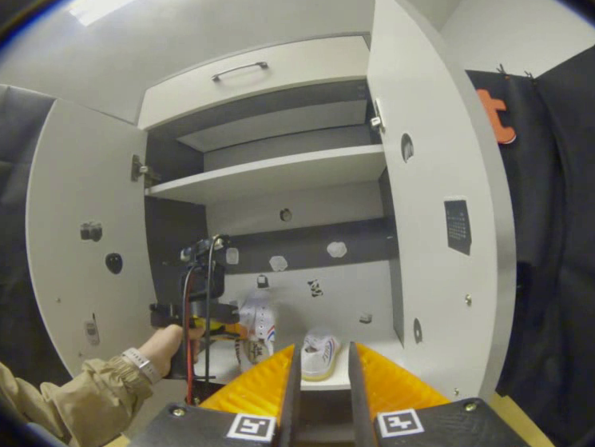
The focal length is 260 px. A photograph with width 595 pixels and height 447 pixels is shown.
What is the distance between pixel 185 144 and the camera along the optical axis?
2.077 feet

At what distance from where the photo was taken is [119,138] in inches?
15.42

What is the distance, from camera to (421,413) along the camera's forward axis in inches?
2.16

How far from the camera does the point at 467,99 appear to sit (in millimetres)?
110

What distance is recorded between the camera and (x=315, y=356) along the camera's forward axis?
0.435 meters

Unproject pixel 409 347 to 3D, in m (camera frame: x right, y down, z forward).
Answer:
(0.170, 0.216, 0.325)

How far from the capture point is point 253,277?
0.712m

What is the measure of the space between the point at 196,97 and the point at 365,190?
19.23 inches

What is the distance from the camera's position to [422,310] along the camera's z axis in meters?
0.262

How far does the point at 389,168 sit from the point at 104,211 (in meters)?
0.483

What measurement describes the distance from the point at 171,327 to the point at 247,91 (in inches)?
18.99

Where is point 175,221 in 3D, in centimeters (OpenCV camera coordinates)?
(-30.2, -1.1, 58.3)

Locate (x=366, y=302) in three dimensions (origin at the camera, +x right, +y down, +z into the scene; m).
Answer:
(0.186, 0.244, 0.649)

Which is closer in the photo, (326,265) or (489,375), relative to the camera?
(489,375)

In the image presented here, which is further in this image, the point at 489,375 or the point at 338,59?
the point at 338,59

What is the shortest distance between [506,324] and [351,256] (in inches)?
22.12

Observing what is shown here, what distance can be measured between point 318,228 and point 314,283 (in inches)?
6.73

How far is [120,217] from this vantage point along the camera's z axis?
1.302 feet

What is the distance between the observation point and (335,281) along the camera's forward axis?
2.190 feet

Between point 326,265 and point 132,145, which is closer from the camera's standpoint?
point 132,145

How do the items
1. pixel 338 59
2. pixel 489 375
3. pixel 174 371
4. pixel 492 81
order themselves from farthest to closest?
pixel 492 81 > pixel 338 59 > pixel 174 371 > pixel 489 375

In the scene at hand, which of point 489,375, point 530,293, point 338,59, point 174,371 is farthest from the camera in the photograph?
point 530,293

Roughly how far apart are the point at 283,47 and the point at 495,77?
3.040 feet
